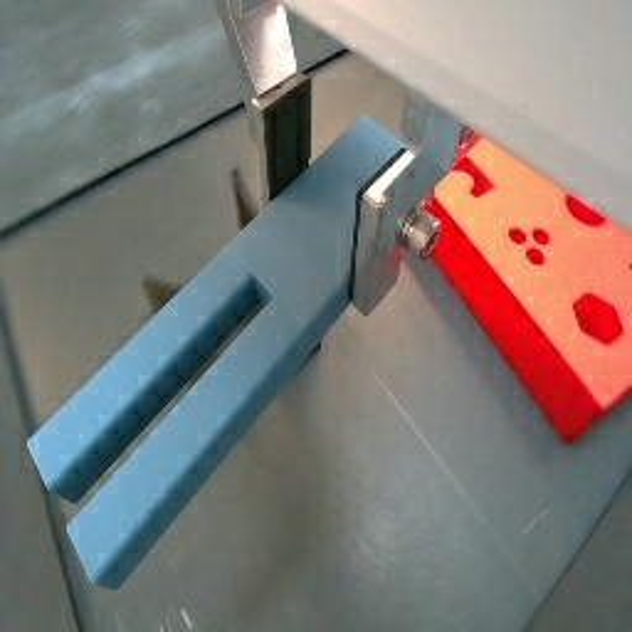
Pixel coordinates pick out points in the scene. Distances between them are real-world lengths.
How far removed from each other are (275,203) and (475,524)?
231 millimetres

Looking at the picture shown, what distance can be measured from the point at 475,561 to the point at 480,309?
0.522ft

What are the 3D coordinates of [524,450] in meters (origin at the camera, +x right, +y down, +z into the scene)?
(0.168, 0.079, 0.298)

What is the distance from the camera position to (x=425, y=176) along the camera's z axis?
0.381ft

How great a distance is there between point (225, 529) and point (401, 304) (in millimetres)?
210

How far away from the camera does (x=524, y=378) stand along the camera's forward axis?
1.042ft

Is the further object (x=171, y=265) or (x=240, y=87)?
(x=240, y=87)

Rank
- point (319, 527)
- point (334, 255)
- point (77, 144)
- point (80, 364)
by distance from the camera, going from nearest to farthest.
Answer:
point (334, 255) < point (319, 527) < point (80, 364) < point (77, 144)

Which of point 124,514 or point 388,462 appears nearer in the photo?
point 124,514

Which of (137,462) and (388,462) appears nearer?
(137,462)

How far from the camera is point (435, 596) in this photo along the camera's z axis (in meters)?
0.255

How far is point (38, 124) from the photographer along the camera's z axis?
0.417 metres

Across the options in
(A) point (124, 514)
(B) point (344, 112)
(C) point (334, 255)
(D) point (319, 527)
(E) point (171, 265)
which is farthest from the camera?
(B) point (344, 112)

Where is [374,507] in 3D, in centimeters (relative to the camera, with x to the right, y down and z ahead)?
(4.8, 10.5, 28.1)

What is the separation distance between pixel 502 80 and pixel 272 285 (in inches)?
3.60

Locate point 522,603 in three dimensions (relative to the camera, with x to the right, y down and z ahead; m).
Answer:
(0.141, 0.143, 0.252)

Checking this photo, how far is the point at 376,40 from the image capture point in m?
0.075

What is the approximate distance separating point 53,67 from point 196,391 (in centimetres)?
44.5

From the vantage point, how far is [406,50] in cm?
7.1

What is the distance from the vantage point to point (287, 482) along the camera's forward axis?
29.0cm

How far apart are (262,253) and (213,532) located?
19.5 cm

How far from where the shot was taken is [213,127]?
0.490 m

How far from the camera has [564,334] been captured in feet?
0.932
